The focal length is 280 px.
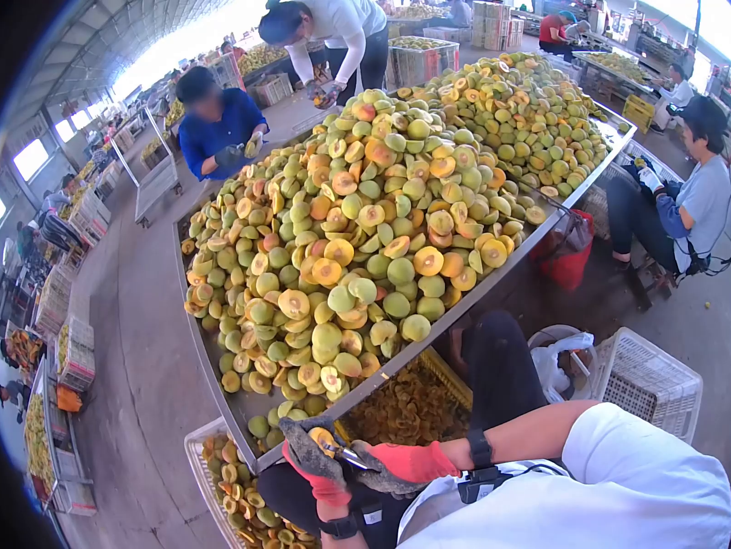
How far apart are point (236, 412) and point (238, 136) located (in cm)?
115.5

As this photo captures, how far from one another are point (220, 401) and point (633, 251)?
1707 mm

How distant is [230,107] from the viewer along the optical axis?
107.8 centimetres

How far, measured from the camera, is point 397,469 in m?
0.289

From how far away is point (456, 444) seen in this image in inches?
11.87

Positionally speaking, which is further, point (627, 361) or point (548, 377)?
point (627, 361)

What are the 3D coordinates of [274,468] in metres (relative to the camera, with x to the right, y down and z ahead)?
(-0.203, 0.390, 0.454)

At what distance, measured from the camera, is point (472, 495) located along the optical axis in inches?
9.65

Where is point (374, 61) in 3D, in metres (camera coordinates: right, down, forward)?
(0.002, -1.006, 1.048)

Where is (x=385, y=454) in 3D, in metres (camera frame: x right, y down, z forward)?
(0.019, 0.235, 0.314)

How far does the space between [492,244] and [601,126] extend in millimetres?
1338

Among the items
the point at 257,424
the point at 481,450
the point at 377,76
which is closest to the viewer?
the point at 481,450

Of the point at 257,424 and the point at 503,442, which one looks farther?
the point at 257,424

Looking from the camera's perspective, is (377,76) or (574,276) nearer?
(574,276)

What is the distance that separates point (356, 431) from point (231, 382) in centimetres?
42.1

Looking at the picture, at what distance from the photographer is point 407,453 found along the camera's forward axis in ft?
1.011

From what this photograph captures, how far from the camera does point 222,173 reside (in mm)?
1200

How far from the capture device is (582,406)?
24.3 centimetres

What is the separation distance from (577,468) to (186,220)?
4.447ft

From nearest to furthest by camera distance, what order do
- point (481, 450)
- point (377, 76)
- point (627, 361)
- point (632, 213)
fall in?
point (481, 450) → point (627, 361) → point (632, 213) → point (377, 76)

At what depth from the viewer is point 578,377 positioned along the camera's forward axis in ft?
2.031

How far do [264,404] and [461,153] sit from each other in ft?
2.539

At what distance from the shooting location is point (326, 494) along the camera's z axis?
29.0 centimetres
